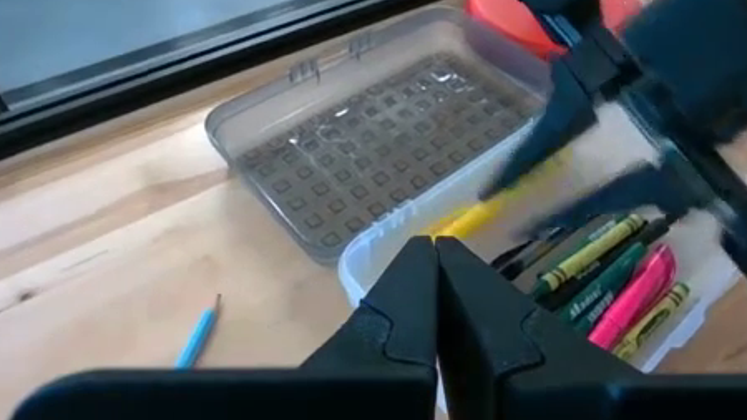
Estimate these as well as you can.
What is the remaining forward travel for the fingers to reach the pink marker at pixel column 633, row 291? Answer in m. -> 0.145 m
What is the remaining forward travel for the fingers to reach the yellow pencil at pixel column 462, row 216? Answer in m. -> 0.185 m
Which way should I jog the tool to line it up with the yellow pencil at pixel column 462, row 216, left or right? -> right
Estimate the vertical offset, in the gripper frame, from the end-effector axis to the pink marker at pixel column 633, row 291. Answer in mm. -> down: 98 mm
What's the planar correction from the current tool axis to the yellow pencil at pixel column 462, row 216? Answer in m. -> right: 0.030 m / down: 0.074 m
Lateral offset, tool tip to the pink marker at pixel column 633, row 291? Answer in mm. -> right: 116 mm
